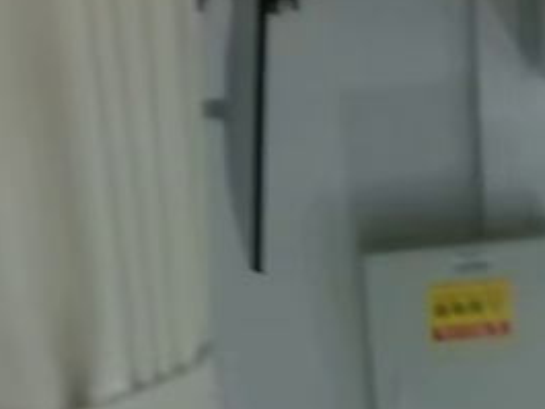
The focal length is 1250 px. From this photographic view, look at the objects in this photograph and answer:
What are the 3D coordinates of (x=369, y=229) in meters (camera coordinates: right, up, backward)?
(0.228, -0.058, -2.950)

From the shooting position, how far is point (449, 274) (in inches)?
114.60

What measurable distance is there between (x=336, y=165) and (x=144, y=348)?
2203mm

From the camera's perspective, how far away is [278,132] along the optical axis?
9.565 ft

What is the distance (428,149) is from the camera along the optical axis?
2921mm

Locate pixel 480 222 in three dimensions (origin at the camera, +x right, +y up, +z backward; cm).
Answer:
(48.9, -4.4, -294.6)

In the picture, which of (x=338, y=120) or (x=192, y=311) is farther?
(x=338, y=120)

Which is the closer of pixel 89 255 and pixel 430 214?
pixel 89 255

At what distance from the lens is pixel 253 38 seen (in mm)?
1557

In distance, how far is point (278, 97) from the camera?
9.523 ft

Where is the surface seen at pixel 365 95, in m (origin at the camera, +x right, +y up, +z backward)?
(0.212, 0.249, -2.902)

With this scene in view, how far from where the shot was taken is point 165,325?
29.71 inches

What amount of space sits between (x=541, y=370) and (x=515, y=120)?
598 millimetres

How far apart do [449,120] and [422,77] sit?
0.385 feet

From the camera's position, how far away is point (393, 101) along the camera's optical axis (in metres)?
2.905

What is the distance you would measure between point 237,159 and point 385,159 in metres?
1.328

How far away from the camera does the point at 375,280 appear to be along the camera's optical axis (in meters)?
2.911

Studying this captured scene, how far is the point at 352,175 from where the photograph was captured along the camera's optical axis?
293.1 centimetres

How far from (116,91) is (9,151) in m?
0.069

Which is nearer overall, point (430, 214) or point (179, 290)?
point (179, 290)

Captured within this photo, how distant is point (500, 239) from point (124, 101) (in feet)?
7.588
